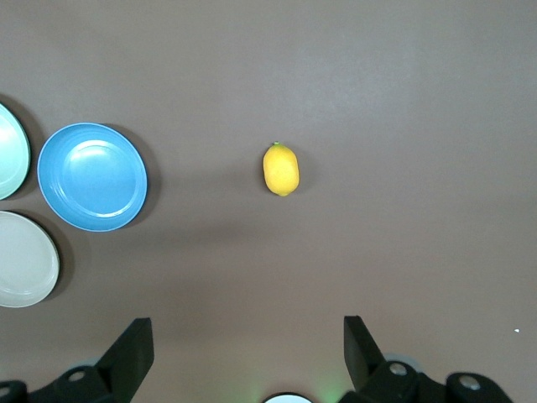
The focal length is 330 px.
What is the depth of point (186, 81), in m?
0.554
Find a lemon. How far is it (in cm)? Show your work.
Location: (281, 168)
Endpoints: (281, 143), (281, 196)
Size in the image = 196 − 143 = 53 px
True size ≈ 8.7 cm
Distance = focal length × true size / size in the image = 330 × 8.7 / 53 = 54.2 cm
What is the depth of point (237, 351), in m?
0.674
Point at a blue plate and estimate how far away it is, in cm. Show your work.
Location: (93, 176)
Endpoints: (38, 177), (147, 177)
Size in the image = 147 − 38 = 109 px
True size ≈ 19.4 cm
Distance = focal length × true size / size in the image = 330 × 19.4 / 109 = 58.7 cm
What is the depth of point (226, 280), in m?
0.637
